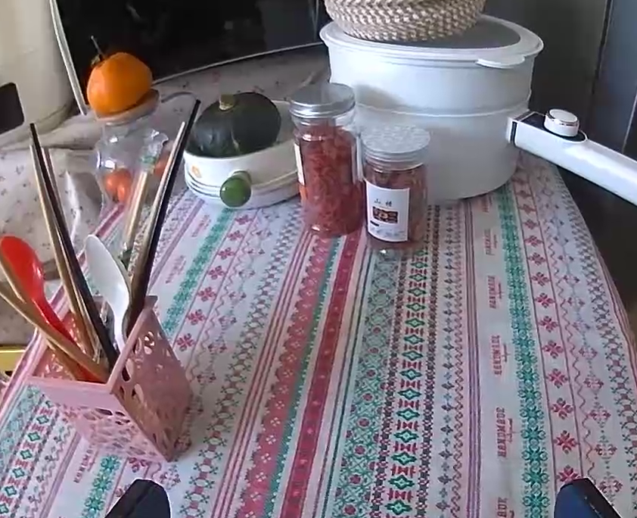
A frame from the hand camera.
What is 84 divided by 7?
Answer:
12
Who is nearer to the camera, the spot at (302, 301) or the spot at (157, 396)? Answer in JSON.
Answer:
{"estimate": "spot at (157, 396)"}
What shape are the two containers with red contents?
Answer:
They are upright cylinders with round lids.
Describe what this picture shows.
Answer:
A table with a patterned cloth holds a pink holder of chopsticks and spoons, two jars of red food, a dark green squash in a white dish, an orange fruit on a glass jar, and a large white pot with a long handle.
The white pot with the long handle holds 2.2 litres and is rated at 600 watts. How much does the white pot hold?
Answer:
2.2 litres
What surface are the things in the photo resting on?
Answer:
They are on a table covered with a patterned, striped cloth.
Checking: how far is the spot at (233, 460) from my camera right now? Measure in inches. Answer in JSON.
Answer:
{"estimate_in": 11.8}
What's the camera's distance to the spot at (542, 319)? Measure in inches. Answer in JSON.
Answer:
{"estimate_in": 14.4}
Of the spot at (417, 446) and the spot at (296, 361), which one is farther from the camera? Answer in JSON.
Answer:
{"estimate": "spot at (296, 361)"}
